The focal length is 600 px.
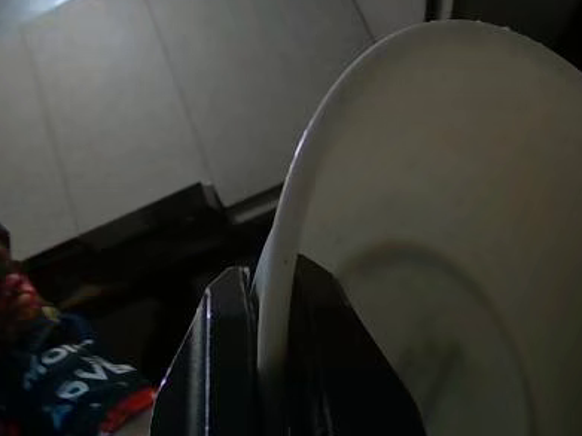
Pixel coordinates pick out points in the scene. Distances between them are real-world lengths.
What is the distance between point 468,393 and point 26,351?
46.3cm

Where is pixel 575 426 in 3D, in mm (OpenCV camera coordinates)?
(73, 54, 168)

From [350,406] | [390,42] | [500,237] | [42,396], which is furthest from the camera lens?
[42,396]

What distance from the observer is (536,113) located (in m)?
0.159

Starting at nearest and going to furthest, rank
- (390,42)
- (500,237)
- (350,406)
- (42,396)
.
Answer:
(350,406), (390,42), (500,237), (42,396)

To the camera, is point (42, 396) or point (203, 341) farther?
point (42, 396)

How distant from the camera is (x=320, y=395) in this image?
71 mm

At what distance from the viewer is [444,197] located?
152mm

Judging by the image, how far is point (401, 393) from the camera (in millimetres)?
73

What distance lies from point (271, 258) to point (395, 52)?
58 millimetres

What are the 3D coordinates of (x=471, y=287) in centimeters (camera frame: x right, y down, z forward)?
(4.4, 1.7, 15.7)

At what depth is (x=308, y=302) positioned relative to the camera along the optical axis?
83 mm

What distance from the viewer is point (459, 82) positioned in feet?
0.468

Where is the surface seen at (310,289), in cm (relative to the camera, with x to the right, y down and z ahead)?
(0.2, 1.0, 8.5)

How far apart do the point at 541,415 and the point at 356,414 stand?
0.115m

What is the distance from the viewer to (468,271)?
0.515 feet

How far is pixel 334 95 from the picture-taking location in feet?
0.319

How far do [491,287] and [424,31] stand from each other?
0.236 ft

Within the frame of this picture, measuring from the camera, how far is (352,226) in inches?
5.53

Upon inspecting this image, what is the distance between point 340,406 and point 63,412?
46.1cm

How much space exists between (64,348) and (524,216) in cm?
45.7

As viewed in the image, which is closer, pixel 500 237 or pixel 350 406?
pixel 350 406

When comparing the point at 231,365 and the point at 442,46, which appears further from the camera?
the point at 442,46
